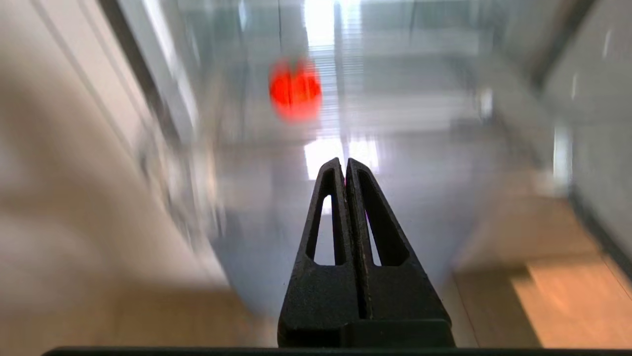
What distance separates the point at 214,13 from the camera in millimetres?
458

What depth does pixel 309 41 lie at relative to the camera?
0.538 m

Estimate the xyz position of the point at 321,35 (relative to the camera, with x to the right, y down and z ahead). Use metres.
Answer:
(0.005, -0.237, 0.534)

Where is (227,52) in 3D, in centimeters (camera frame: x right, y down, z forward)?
(-14.6, -20.2, 51.3)

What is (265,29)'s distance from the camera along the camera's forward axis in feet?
1.644

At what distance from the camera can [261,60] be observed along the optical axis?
1.769 feet

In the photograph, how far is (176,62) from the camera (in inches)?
17.86

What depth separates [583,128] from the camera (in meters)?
0.347

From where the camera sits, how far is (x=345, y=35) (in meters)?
0.541

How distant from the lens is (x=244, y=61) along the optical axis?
53.4 cm

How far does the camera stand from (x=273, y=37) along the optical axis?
0.515 meters
